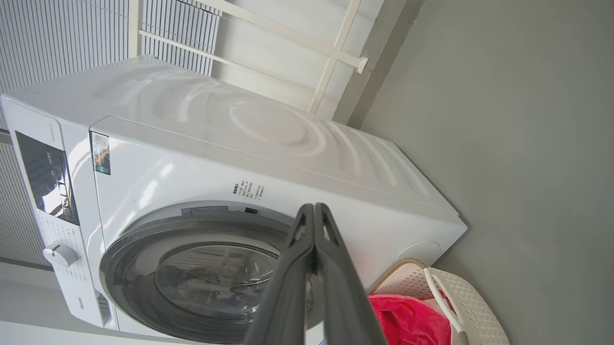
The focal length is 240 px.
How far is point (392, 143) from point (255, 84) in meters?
0.760

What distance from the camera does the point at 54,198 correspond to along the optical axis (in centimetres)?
37.3

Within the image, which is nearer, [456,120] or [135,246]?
[135,246]

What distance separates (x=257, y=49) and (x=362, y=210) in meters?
0.987

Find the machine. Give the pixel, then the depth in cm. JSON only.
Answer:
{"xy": [288, 144], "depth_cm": 49.9}

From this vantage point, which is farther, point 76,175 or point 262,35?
point 262,35

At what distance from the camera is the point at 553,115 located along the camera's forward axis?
0.386 metres

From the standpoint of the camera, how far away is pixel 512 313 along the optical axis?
37.3cm

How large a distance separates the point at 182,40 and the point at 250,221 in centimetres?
108.1

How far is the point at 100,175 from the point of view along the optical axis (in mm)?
353

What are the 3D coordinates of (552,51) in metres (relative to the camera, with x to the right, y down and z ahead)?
(0.450, -0.216, 0.405)

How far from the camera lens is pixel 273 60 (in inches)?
44.22

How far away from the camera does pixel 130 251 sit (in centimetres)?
38.2

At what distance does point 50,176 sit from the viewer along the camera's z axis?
0.352 metres

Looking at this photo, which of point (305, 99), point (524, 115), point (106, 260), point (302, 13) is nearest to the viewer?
point (106, 260)

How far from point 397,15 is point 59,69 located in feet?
5.155

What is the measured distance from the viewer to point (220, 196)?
0.390 meters

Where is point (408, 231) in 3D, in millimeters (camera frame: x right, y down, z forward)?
(203, 124, 466)
